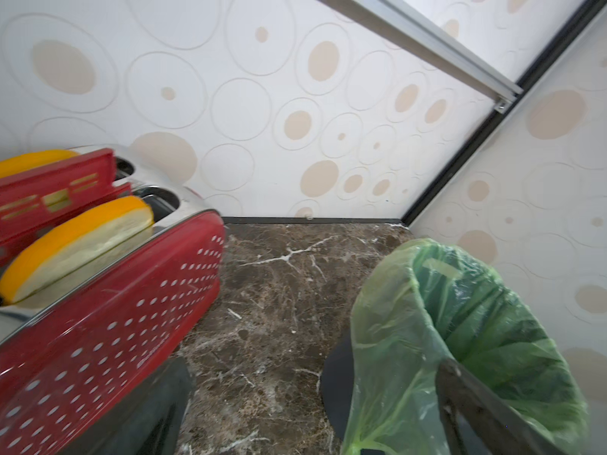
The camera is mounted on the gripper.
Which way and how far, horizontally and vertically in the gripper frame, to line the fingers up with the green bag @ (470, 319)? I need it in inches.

right: 8.7, down: 6.9

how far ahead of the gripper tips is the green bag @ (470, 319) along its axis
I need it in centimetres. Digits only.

19.5

